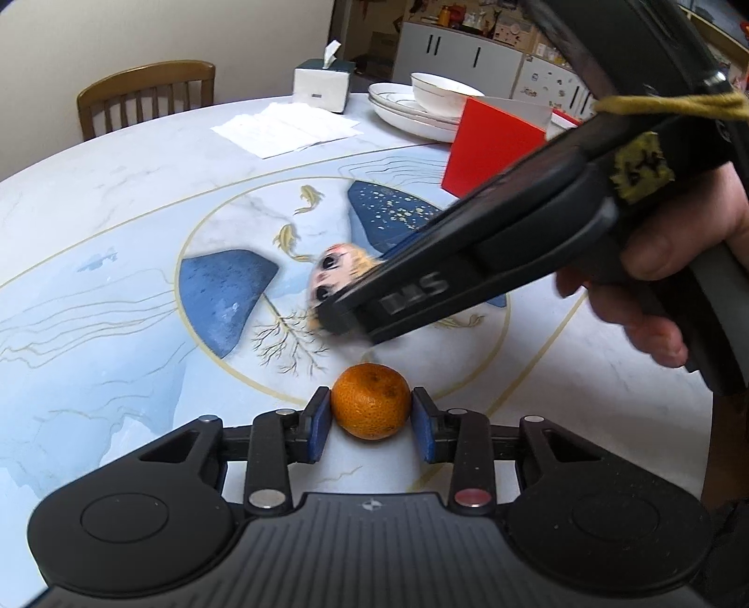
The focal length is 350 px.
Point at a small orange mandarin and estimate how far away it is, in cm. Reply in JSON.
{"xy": [371, 401], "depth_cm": 13.7}
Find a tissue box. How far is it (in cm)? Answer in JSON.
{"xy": [322, 83], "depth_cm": 45.7}
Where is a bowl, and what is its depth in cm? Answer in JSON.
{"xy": [443, 95], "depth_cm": 41.1}
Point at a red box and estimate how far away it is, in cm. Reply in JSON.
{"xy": [491, 150], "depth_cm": 29.9}
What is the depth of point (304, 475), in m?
0.15
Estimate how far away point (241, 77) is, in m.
0.97
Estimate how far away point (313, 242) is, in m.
0.26
